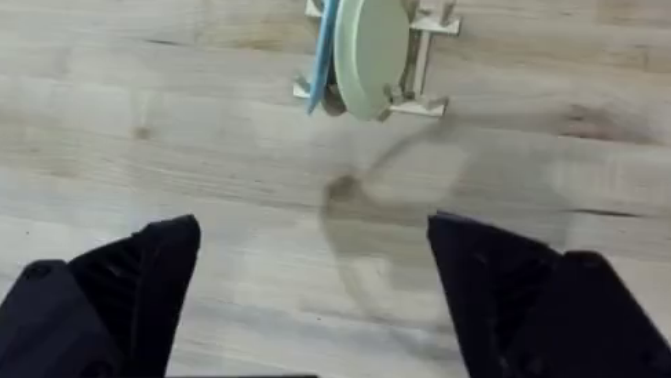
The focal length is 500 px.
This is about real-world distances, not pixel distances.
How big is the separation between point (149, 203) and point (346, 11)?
0.262 meters

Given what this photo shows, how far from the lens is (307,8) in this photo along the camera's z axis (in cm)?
43.1

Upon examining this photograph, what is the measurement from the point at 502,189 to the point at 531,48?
11.7 cm

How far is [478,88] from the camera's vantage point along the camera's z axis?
42.5 centimetres

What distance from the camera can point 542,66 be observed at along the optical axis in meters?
0.419

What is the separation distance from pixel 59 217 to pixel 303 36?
290 mm

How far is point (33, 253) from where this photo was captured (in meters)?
0.480

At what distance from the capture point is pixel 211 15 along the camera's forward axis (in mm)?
448

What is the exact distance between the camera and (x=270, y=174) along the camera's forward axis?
1.473 ft

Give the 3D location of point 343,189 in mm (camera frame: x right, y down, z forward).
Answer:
(7, 1, 442)

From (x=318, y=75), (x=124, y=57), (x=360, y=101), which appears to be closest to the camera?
(x=318, y=75)

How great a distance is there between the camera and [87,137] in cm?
46.7

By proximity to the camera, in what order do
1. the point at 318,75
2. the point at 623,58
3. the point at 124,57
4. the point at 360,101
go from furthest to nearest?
the point at 124,57 → the point at 623,58 → the point at 360,101 → the point at 318,75

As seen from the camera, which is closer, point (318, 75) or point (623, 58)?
point (318, 75)

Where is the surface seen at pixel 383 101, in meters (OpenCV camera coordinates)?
(0.036, -0.067, 0.386)

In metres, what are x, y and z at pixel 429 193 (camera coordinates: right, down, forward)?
(0.079, 0.004, 0.434)

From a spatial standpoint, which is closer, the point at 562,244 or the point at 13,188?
the point at 562,244

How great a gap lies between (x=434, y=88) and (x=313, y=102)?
128mm

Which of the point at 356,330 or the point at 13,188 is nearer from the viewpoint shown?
the point at 356,330

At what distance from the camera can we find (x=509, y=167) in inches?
16.76

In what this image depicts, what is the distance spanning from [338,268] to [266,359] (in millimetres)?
109

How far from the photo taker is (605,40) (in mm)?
412

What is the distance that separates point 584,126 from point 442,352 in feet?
0.727
